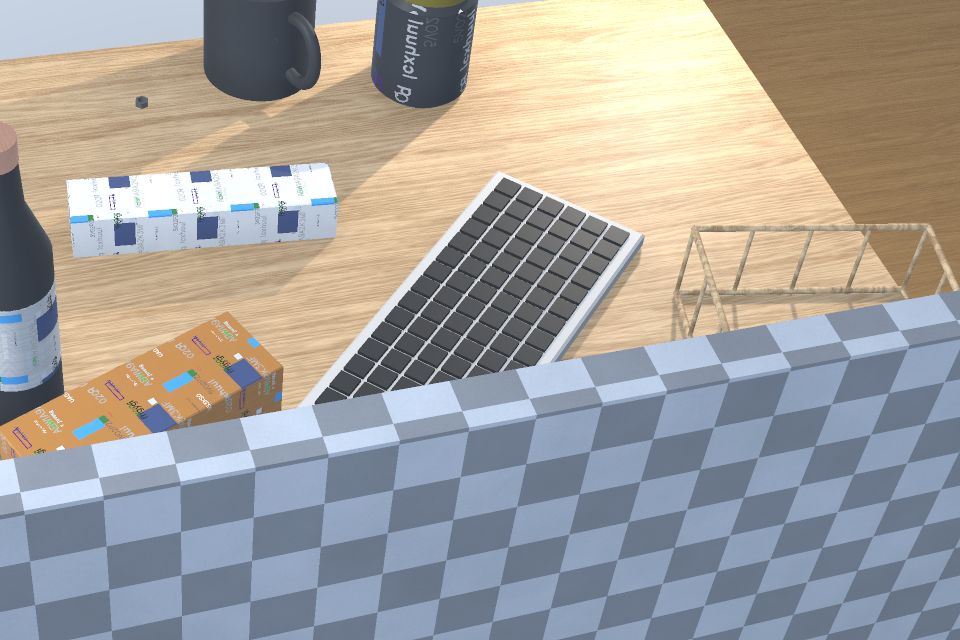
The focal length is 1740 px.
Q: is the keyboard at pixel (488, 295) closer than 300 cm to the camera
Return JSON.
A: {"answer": true}
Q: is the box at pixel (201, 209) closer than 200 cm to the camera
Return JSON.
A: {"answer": true}
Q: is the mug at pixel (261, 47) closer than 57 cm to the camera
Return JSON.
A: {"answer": false}
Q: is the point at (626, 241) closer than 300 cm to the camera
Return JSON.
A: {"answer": true}
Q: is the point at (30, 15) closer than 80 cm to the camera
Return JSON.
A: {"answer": false}
